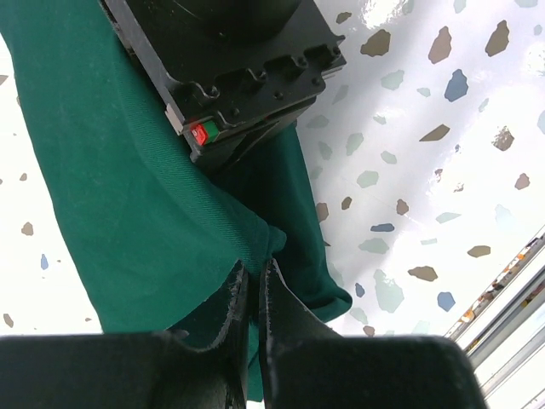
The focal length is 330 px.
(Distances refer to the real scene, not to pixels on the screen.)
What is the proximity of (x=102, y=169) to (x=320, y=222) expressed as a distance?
158 millimetres

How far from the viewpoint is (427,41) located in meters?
0.20

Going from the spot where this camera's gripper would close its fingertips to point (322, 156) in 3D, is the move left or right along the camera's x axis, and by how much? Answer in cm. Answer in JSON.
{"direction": "right", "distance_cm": 4.0}

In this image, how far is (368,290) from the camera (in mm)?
251

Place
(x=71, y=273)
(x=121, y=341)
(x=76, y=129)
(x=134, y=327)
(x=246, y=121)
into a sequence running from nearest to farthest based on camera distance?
(x=121, y=341), (x=246, y=121), (x=76, y=129), (x=134, y=327), (x=71, y=273)

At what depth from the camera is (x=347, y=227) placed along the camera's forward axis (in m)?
0.25

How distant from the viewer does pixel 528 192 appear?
207mm

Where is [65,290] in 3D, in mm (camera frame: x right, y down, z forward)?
(-225, 89, 349)

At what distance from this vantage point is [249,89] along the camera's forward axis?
0.11 metres

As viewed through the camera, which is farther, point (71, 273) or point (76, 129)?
point (71, 273)

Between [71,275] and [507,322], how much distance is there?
1.280 feet

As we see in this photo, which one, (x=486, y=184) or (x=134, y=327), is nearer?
(x=486, y=184)

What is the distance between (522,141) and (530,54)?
4.9 cm

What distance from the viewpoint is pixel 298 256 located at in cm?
21.3

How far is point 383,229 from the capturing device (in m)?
0.24

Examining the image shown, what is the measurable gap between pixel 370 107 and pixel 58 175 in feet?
0.76

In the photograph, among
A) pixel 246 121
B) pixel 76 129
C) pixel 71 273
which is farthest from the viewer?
pixel 71 273

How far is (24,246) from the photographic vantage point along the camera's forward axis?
1.157 ft

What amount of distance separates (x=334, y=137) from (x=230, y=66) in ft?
0.46

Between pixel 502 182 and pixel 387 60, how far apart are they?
0.11 meters

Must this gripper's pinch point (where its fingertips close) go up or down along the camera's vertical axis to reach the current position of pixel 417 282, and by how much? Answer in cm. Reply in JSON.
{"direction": "down", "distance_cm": 3.0}

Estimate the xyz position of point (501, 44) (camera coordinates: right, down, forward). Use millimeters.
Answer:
(133, -96, 194)

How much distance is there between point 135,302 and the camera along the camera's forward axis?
0.24 m

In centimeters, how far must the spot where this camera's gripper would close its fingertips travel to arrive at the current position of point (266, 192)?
7.9

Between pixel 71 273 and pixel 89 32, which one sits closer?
pixel 89 32

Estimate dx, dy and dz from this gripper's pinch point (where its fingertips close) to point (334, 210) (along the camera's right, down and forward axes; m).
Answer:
(0.050, -0.022, 0.097)

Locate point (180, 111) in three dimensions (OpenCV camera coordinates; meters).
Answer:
(-0.030, -0.029, 0.100)
